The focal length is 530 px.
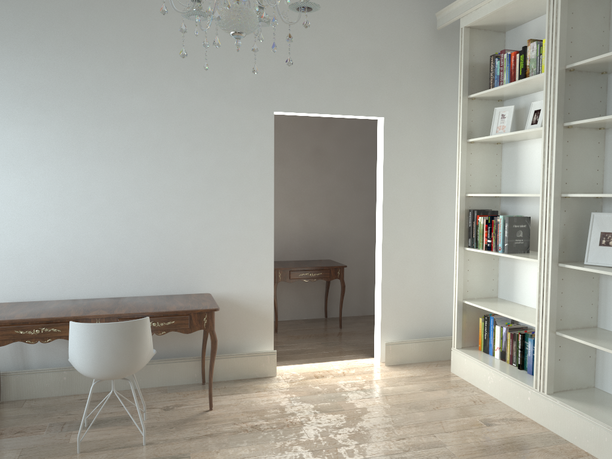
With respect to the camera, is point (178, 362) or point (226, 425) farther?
point (178, 362)

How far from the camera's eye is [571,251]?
3.17 metres

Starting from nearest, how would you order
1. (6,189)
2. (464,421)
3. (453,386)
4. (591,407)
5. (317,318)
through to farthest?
(591,407), (464,421), (6,189), (453,386), (317,318)

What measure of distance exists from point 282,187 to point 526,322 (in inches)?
120

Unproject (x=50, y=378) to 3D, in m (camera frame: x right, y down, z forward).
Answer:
(-1.73, 1.00, 3.58)

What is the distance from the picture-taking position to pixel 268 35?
12.9ft

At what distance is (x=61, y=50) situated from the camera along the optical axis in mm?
3554

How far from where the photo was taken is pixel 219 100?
3871 mm

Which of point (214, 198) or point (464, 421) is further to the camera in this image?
point (214, 198)

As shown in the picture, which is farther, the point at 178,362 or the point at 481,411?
the point at 178,362

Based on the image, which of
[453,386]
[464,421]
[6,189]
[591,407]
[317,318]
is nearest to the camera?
[591,407]

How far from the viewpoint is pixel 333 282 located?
595 cm

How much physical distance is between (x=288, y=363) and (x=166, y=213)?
157 cm

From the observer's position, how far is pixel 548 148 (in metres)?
3.12

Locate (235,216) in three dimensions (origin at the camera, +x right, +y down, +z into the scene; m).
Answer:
(-0.53, -0.10, 3.96)

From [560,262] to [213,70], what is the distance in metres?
2.66

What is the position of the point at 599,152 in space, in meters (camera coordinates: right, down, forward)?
(1.76, -0.46, 3.18)

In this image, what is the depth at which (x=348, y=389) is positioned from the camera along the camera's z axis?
12.4ft

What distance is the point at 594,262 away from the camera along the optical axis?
3.01 meters

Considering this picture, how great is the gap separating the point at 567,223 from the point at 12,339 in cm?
329

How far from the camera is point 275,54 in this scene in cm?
397

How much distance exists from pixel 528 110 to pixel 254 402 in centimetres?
281

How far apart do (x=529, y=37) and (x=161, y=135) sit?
273 centimetres
